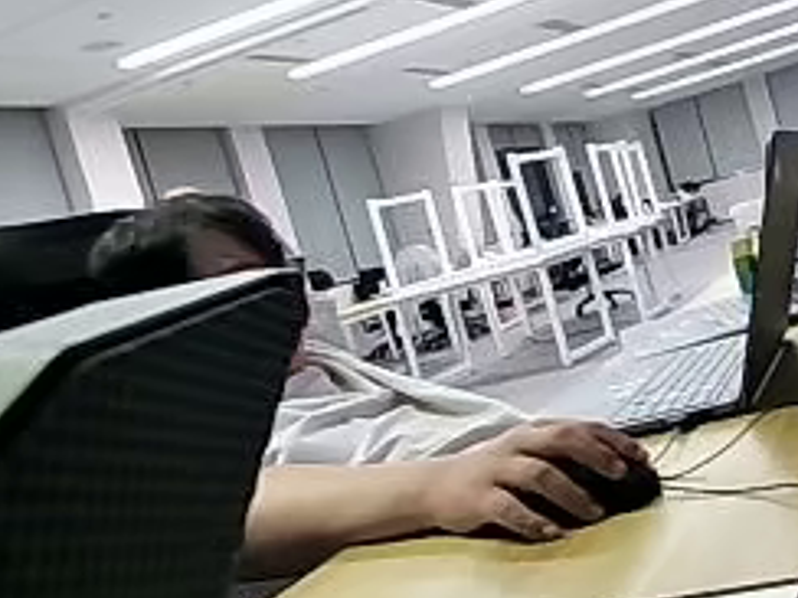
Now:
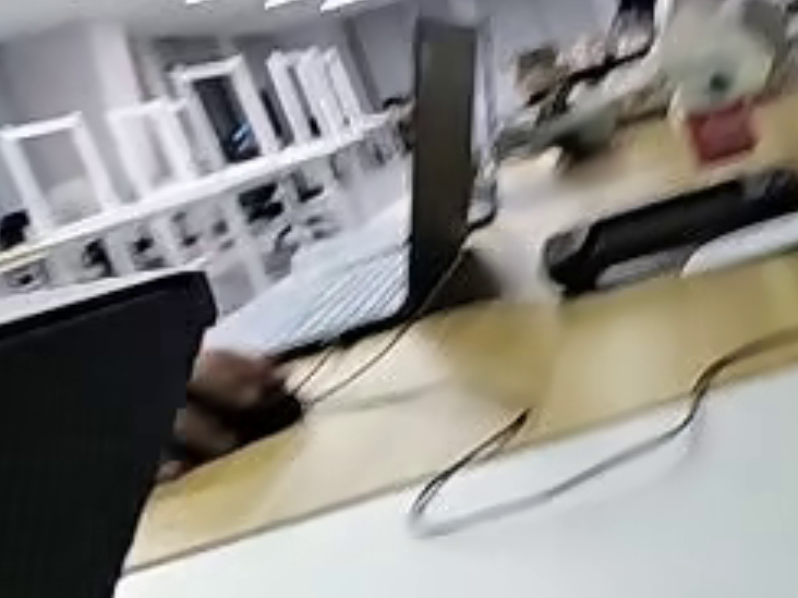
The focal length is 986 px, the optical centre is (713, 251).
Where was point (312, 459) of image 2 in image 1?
[675, 541]
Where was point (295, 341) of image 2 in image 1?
[643, 418]
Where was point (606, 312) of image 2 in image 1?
out of view
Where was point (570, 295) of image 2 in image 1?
out of view
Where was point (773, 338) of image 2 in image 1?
out of view
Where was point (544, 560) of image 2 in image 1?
out of view
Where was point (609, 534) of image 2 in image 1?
out of view
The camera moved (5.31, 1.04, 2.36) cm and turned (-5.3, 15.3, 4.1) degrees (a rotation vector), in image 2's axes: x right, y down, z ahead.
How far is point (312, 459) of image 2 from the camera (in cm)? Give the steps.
Same point in image 1: (675, 541)
Lens distortion: small
With the camera's turn undone = (675, 541) rotated by (5.3, -15.3, -4.1) degrees = (425, 466)
Shift in x = 425 − 312 = 113 px
Pixels from centre = 425 − 713 = -288 px
Depth = (focal length × move right − pixels from centre × move ahead) / shift = (986 × 5.31 − (-288) × 2.36) / 113 = (5235.66 − (-679.68)) / 113 = 5915.34 / 113 = 52.3 cm
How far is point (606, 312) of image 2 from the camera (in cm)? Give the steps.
Same point in image 1: out of view, so can't triangulate
Estimated depth ≈ 63.1 cm
